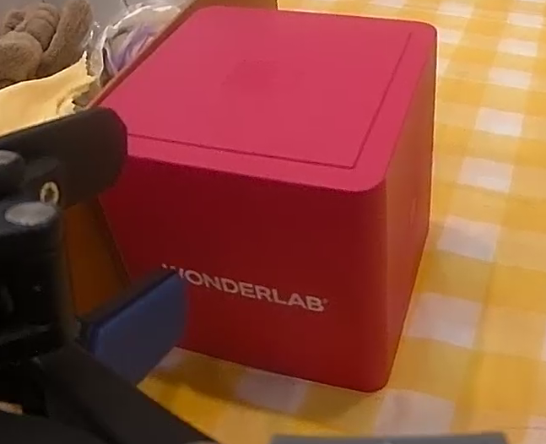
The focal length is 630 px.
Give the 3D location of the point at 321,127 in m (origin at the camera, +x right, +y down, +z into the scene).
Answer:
(0.016, -0.032, 0.208)

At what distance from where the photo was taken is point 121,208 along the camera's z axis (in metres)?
0.224

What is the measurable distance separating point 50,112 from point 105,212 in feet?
0.321

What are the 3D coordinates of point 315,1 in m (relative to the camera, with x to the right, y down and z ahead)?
(0.035, -0.202, 0.549)

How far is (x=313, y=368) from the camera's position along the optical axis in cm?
25.8

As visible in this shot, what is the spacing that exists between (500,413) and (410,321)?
6.2cm

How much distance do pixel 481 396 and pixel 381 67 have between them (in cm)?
14.4

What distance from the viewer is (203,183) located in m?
0.201

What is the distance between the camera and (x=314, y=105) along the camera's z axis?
219 mm

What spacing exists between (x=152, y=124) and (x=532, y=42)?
0.360m

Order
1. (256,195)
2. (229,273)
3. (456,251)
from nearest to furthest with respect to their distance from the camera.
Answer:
(256,195)
(229,273)
(456,251)

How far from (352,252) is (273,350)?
77 mm

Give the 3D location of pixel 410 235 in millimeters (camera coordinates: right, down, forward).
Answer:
(57, 6, 257)

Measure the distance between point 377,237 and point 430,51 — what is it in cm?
9.0

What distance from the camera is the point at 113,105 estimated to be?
0.756ft

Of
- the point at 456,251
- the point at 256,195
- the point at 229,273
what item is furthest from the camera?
the point at 456,251

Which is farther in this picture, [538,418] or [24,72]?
[24,72]

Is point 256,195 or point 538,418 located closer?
point 256,195

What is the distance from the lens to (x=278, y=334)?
24.7 centimetres

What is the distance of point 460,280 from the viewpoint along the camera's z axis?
295mm

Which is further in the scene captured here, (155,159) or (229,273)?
(229,273)

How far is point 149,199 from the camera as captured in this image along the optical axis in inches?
8.47

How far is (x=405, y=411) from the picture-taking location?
0.251 metres
